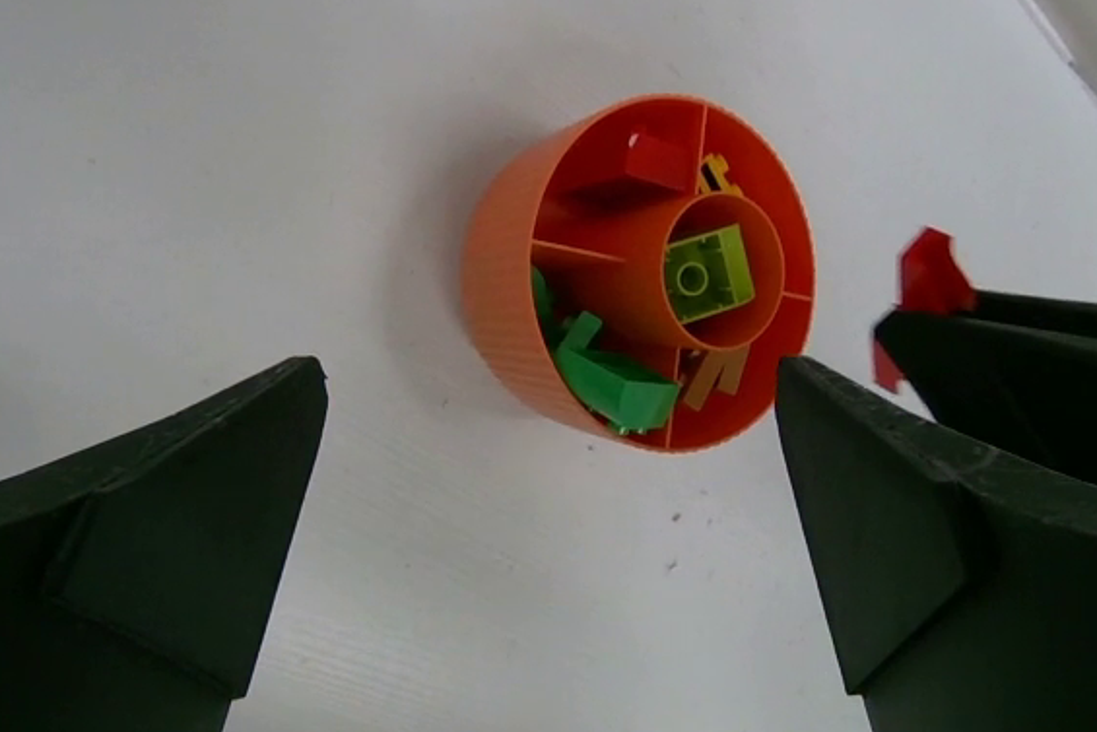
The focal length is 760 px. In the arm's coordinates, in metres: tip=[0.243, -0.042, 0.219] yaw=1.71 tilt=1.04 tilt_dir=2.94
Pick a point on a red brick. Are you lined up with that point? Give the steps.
Red brick: at (657, 162)
Going straight down, the gripper lands at: (325, 356)
Offset right in the picture ≈ 0.111 m
Offset up in the picture ≈ 0.078 m
Picture right, in the arm's axes = (cos(yaw), sin(yaw)) = (cos(1.71), sin(1.71)) = (-0.139, 0.990)
Picture up, in the arm's axes = (-sin(yaw), cos(yaw)) = (-0.990, -0.139)
Move = offset right · picture right + offset up · picture up = 0.111 · (-0.139, 0.990) + 0.078 · (-0.990, -0.139) = (-0.093, 0.099) m
New position = tip + move = (0.243, -0.042) + (-0.093, 0.099) = (0.150, 0.057) m
Length of the move = √((-0.093)² + 0.099²) = 0.136 m
Lined up (within 0.02 m)? 0.136 ≥ 0.02, so no
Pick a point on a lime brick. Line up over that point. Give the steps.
Lime brick: at (709, 270)
Going straight down, the gripper lands at: (325, 356)
Offset right in the picture ≈ 0.127 m
Offset up in the picture ≈ 0.033 m
Picture right, in the arm's axes = (cos(yaw), sin(yaw)) = (cos(1.71), sin(1.71)) = (-0.139, 0.990)
Picture up, in the arm's axes = (-sin(yaw), cos(yaw)) = (-0.990, -0.139)
Move = offset right · picture right + offset up · picture up = 0.127 · (-0.139, 0.990) + 0.033 · (-0.990, -0.139) = (-0.050, 0.121) m
New position = tip + move = (0.243, -0.042) + (-0.050, 0.121) = (0.193, 0.079) m
Length of the move = √((-0.050)² + 0.121²) = 0.131 m
Lined up to begin with (within 0.02 m)? 0.131 ≥ 0.02, so no
